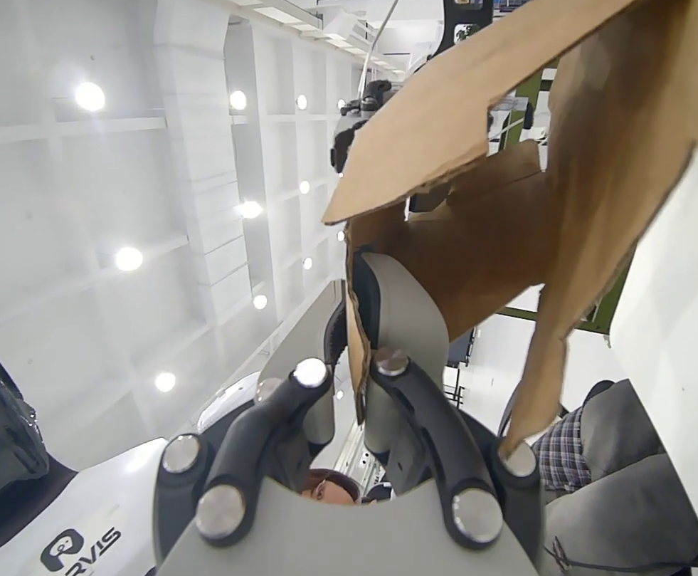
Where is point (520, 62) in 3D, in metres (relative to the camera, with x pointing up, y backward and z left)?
(0.047, -0.065, -0.036)

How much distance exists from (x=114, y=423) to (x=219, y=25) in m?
4.708

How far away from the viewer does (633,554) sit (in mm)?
472

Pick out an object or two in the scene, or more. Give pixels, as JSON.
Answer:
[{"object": "carton", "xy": [595, 92]}]

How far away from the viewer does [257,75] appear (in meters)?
4.225

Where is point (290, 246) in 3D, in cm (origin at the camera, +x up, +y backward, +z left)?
(67.8, -544.9, 94.2)

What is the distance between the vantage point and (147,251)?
3900mm

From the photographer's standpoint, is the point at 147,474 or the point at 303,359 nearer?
the point at 303,359

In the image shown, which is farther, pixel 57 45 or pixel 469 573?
pixel 57 45

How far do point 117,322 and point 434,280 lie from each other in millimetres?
4471

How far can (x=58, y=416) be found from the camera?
351.6 cm

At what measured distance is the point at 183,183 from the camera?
395.7cm

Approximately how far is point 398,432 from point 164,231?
4.561 metres

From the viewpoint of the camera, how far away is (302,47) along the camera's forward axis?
4.750 m

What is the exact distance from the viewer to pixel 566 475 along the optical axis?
0.611 meters

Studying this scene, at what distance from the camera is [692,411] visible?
0.292 meters

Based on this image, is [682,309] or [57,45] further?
[57,45]

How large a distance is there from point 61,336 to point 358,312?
441.8 cm
